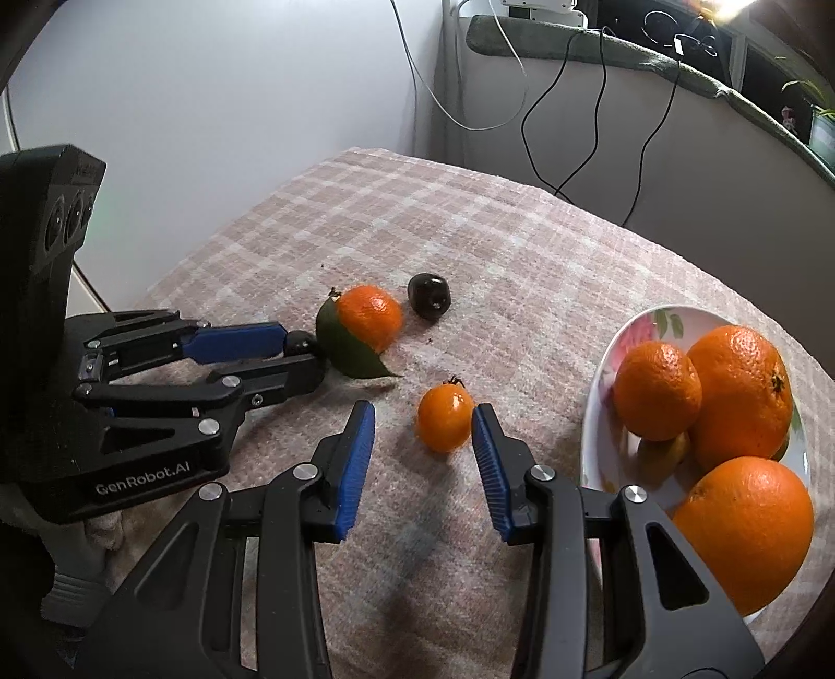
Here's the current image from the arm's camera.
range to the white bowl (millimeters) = 105
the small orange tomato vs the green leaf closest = small orange tomato
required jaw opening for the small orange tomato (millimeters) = 27
